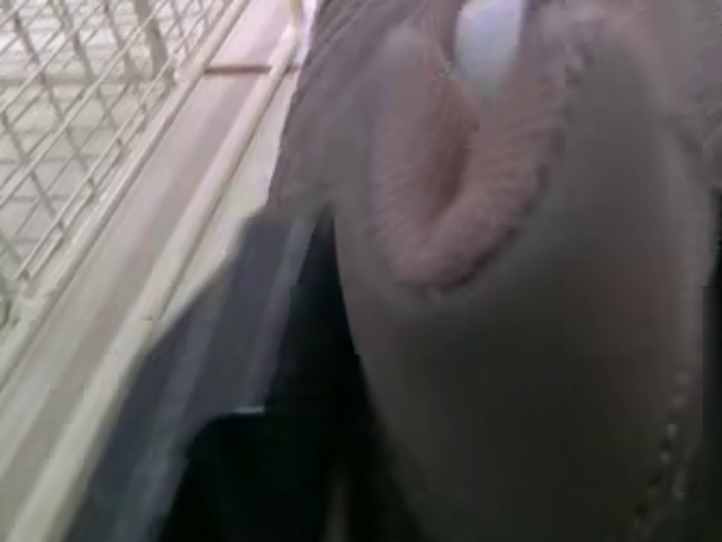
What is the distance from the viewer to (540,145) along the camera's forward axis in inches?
2.32

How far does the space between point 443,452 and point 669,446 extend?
0.060 ft

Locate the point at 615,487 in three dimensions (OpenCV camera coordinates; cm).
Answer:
(2.0, 1.7, 6.6)

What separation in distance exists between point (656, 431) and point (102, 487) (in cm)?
4.2

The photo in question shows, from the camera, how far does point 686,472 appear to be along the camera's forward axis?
69 mm

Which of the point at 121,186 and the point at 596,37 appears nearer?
the point at 596,37

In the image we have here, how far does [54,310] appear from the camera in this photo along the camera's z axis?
0.624 feet

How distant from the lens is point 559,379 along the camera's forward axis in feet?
0.199

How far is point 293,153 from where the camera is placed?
111mm

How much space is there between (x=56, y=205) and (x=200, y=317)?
0.521 feet

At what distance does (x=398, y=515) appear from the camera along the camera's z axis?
0.237ft

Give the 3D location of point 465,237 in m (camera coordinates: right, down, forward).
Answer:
(0.007, -0.002, 0.060)

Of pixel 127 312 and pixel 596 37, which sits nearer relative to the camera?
pixel 596 37

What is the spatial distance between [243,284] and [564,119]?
0.096 ft

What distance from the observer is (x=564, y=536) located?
0.220 feet

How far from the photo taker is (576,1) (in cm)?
6.6

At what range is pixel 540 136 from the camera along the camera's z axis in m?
0.059

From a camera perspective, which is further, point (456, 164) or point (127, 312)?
point (127, 312)

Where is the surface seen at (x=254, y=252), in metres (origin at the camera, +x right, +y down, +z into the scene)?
(-0.009, -0.002, 0.074)

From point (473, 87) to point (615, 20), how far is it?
0.014 m

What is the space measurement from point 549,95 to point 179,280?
0.145 m
